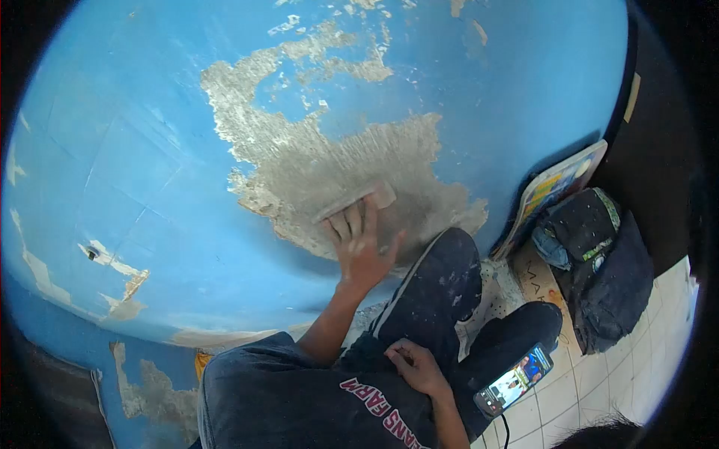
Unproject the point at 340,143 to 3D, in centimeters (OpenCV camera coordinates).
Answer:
(-1.5, -9.3, 24.7)

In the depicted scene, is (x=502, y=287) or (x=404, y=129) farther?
(x=502, y=287)

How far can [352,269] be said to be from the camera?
0.377 meters

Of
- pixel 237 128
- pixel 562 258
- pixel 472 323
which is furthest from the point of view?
pixel 472 323

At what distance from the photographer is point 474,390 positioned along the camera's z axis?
0.301m

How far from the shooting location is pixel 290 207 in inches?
12.33

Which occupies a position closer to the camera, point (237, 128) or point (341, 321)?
point (237, 128)

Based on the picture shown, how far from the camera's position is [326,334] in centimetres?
38.6

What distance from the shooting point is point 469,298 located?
0.749m

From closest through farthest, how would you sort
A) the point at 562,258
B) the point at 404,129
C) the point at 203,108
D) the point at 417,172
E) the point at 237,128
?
the point at 203,108 < the point at 237,128 < the point at 404,129 < the point at 417,172 < the point at 562,258

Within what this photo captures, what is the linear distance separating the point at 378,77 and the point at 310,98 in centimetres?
6.9

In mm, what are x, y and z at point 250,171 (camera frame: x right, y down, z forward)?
(-118, -62, 241)

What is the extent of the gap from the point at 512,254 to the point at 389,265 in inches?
28.30

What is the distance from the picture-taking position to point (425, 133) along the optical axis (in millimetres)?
261

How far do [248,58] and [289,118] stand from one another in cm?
7.6

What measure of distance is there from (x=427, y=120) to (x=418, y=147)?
0.142 ft

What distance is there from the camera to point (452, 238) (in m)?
0.468

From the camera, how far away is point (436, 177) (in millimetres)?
336

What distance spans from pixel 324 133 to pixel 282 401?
0.292 meters

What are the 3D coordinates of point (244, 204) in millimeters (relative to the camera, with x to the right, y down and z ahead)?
(-146, -29, 281)

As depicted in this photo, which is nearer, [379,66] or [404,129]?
[379,66]

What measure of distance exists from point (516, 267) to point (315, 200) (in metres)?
0.840

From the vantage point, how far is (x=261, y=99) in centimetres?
17.5
